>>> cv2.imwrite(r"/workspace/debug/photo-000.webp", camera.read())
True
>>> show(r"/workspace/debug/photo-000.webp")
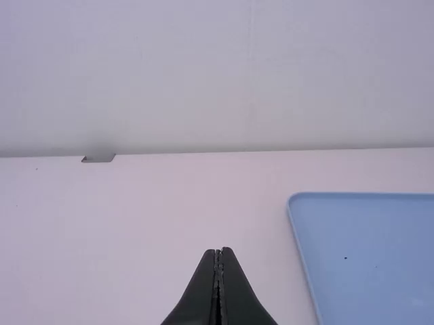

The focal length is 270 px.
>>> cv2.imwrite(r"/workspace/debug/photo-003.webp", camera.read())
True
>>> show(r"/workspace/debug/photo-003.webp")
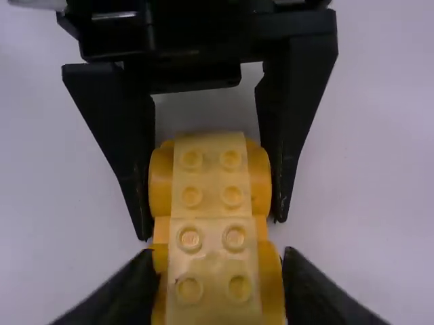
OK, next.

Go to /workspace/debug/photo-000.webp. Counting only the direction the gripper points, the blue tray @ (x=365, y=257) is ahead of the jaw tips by 17.3 centimetres.
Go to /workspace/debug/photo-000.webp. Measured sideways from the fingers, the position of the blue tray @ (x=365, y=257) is 18.1 centimetres right.
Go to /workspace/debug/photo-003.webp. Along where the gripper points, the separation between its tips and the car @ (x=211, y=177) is 2.6 centimetres.
